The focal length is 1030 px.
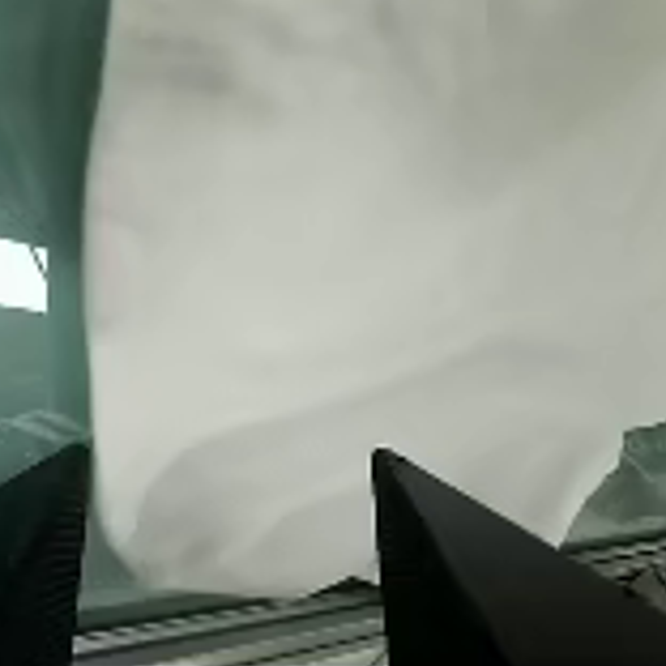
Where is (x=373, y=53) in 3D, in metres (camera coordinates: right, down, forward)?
(0.008, -0.056, 0.204)

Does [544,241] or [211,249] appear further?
[544,241]

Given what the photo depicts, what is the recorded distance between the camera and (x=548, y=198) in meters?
0.280

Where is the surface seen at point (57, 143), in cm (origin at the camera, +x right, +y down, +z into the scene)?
(-4.7, -3.2, 17.1)

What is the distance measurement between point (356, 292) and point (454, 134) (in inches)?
1.76

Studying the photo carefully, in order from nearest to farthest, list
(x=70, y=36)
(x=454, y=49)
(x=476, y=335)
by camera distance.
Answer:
(x=70, y=36) < (x=454, y=49) < (x=476, y=335)

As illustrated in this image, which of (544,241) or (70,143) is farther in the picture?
(544,241)

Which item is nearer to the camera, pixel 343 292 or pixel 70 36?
pixel 70 36

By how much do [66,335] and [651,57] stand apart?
6.48 inches

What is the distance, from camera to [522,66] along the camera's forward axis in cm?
23.7

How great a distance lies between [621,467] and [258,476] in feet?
0.786

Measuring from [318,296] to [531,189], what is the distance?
6.8 centimetres

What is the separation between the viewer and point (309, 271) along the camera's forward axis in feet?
0.777

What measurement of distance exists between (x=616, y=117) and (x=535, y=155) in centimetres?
2.9

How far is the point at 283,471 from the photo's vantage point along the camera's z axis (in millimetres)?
288

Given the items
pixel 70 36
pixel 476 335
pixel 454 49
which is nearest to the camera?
pixel 70 36

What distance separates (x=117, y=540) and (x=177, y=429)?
37 mm

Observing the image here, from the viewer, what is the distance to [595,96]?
0.263 metres

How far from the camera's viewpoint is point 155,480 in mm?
252

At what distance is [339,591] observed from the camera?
0.372 metres

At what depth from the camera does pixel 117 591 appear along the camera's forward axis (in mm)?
277

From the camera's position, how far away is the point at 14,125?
16.4 centimetres

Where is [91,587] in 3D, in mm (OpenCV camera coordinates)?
(-63, 67, 266)
